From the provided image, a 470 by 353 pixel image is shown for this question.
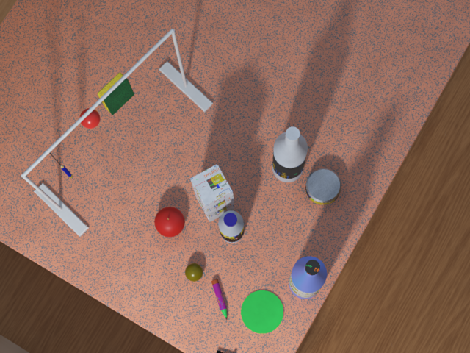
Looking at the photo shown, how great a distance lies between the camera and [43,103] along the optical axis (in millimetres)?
2227

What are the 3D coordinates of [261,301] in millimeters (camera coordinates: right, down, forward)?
(61, 295, 2100)

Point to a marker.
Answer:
[219, 297]

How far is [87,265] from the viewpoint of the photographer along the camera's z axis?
213.2 centimetres

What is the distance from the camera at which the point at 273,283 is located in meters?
2.11

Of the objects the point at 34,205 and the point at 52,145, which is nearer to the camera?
the point at 52,145

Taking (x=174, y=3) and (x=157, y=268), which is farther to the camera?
(x=174, y=3)

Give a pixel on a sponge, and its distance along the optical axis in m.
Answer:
[117,94], 1.887 m

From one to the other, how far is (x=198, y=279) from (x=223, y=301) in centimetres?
7.8

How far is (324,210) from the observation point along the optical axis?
2.15 meters

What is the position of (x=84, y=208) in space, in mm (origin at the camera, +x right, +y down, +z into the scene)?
(-364, 77, 2164)

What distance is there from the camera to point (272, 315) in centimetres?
209.2

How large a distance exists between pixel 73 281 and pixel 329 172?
0.66 meters

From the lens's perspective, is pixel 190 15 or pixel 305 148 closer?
pixel 305 148

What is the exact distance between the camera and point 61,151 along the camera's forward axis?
2.20 metres

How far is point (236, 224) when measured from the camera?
2009 millimetres

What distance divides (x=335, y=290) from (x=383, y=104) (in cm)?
75.7

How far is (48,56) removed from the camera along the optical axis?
88.77 inches

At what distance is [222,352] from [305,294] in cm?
24.5
